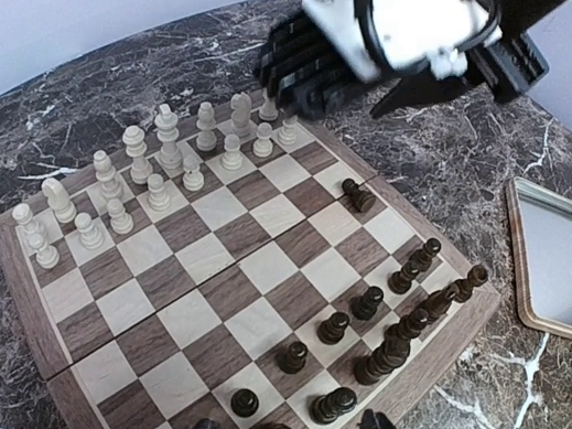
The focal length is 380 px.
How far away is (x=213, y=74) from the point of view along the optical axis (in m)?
0.409

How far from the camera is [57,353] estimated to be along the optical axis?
0.190m

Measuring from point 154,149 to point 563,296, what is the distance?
39.5 cm

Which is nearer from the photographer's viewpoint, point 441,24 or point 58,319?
point 441,24

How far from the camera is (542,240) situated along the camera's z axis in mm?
324

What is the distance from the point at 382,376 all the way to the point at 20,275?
250 mm

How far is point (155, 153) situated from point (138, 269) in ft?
0.348

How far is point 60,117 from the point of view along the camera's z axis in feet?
1.130

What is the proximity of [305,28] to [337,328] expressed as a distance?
15.3cm

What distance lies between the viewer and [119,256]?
0.772ft

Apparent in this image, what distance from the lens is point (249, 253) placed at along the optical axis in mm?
250

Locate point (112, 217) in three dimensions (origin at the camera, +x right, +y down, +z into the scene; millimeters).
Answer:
(-115, 1, 233)

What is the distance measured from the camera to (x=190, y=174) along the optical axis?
26.9cm

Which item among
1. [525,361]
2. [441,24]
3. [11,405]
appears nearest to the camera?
[441,24]

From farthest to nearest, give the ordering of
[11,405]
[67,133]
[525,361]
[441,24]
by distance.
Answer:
[67,133] → [525,361] → [11,405] → [441,24]

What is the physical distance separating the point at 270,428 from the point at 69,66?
1.504 ft

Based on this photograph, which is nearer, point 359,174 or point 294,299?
point 294,299

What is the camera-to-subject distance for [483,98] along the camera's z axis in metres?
0.464

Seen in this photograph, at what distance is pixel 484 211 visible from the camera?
0.336 metres

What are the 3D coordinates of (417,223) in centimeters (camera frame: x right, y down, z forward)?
(10.2, 0.6, 28.2)

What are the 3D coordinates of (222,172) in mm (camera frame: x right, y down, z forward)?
(-49, -32, 289)

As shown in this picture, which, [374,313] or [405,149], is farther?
[405,149]

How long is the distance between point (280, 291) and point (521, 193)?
294 millimetres
